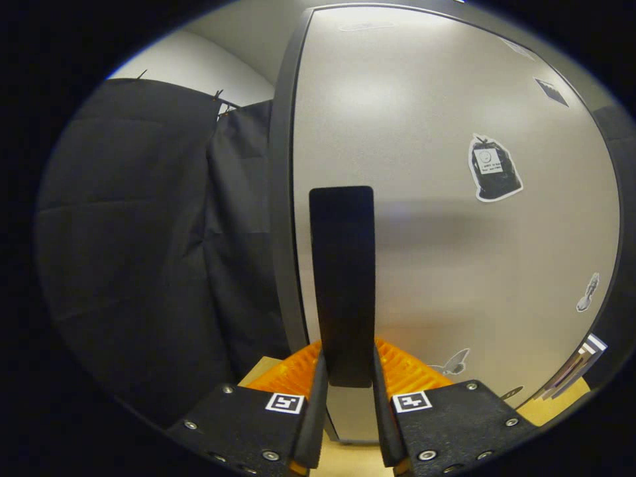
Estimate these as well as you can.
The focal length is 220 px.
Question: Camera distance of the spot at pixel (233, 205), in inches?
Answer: 34.5 inches

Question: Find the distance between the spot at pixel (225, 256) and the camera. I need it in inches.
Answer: 34.4 inches

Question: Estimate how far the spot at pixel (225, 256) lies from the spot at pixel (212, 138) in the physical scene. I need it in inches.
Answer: 27.3 inches

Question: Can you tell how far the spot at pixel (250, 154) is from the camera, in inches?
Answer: 36.5 inches

